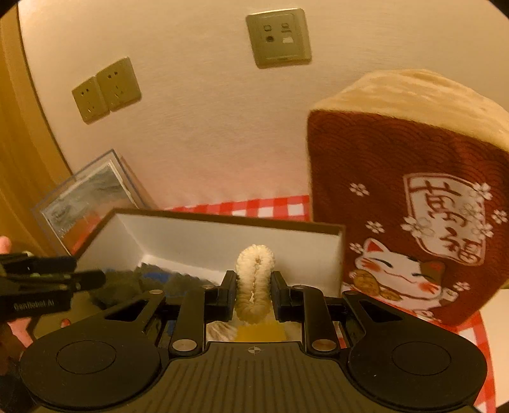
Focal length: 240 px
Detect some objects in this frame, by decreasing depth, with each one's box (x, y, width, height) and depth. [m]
1. clear picture frame: [33, 149, 115, 106]; 0.370 m
2. wall power outlet: [72, 77, 37, 46]; 0.365 m
3. wall power outlet: [96, 57, 46, 54]; 0.339 m
4. white storage box: [33, 209, 311, 129]; 0.317 m
5. yellow block: [235, 320, 52, 22]; 0.234 m
6. red lucky cat cushion: [308, 70, 201, 255]; 0.142 m

